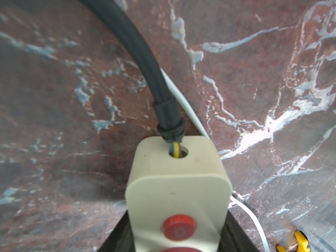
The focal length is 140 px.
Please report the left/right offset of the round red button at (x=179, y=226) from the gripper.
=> right by 0.1 cm
